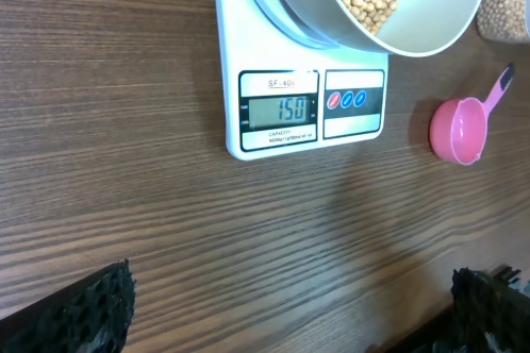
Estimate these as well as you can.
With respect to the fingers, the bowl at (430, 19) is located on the right.
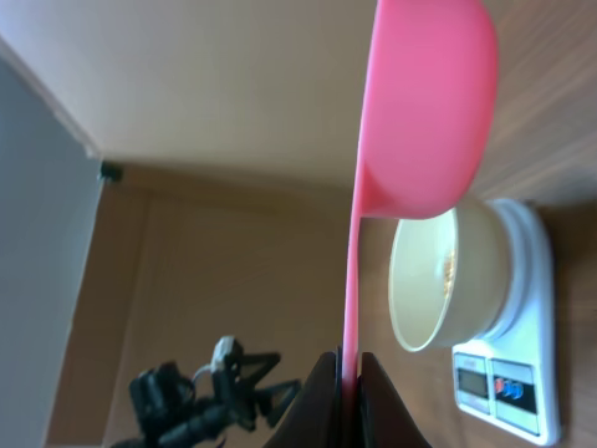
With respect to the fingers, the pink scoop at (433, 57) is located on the right.
